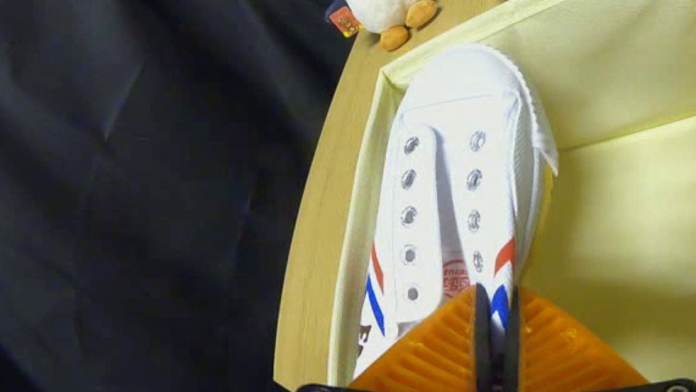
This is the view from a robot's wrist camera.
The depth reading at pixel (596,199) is 25.5 centimeters.
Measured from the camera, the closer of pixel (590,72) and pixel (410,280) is pixel (410,280).
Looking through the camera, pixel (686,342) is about 16.9 centimeters away.
